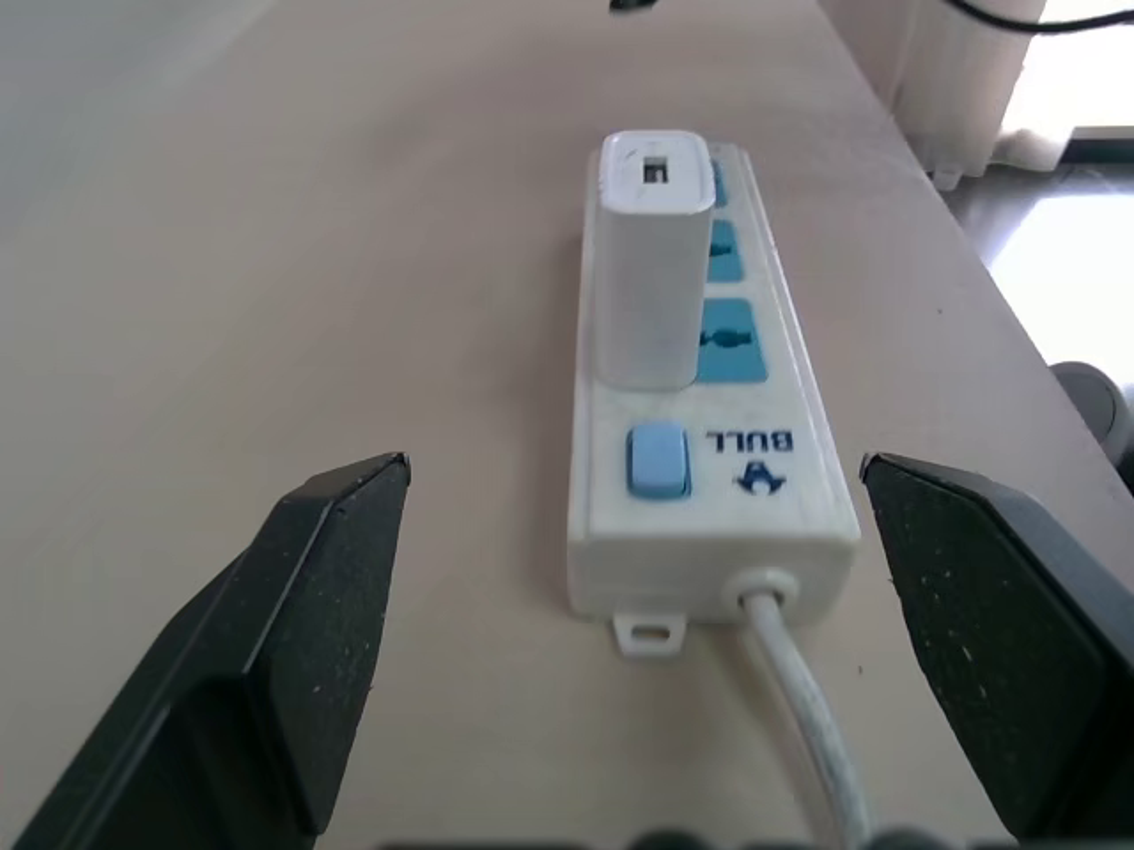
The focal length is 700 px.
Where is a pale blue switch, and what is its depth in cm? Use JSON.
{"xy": [656, 443], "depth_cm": 14.1}
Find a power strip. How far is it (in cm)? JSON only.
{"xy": [711, 500], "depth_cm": 13.4}
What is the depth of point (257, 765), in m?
0.064
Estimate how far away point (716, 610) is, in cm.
14.4
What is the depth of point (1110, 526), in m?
0.165
